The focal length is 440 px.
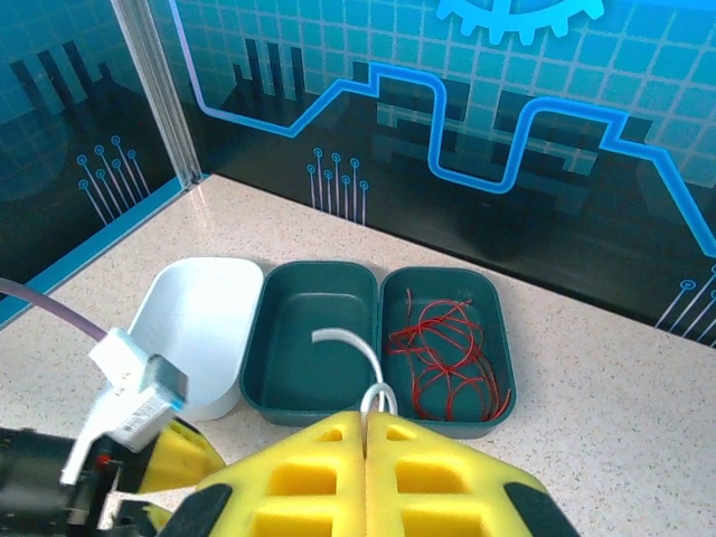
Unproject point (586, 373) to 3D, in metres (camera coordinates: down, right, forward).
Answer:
(0.137, 0.311, 0.596)

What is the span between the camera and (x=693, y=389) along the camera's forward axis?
1.886 ft

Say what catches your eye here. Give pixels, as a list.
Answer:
- white cable (349,341)

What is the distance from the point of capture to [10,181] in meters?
0.667

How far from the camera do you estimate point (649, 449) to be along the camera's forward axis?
523mm

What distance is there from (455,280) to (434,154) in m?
0.190

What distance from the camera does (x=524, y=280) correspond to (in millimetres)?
720

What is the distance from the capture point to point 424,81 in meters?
0.590

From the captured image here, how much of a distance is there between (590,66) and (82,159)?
0.789m

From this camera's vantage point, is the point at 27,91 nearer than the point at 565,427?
No

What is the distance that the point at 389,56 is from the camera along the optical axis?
59.2 cm

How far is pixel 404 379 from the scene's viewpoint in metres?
0.588

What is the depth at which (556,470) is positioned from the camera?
50.8 cm

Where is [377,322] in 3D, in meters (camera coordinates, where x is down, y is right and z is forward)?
(0.065, 0.024, 0.578)

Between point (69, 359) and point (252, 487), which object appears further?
point (69, 359)

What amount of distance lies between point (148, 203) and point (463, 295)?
2.160ft

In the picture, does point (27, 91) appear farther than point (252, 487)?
Yes

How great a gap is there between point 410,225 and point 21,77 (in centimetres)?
63.2
